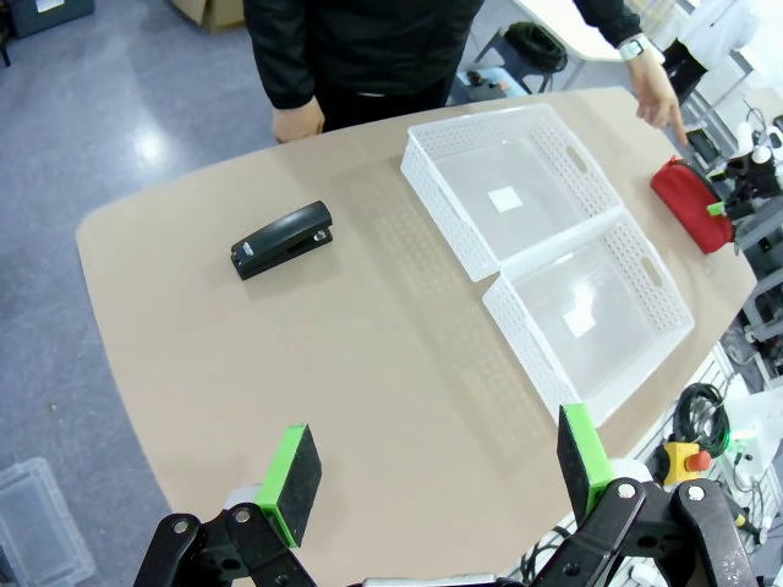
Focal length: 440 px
camera-to-black stapler at column 300, row 231 distance (cm): 47
the black stapler at column 300, row 231 maximum length (cm): 12
the red pouch at column 680, row 186 depth value (cm): 74
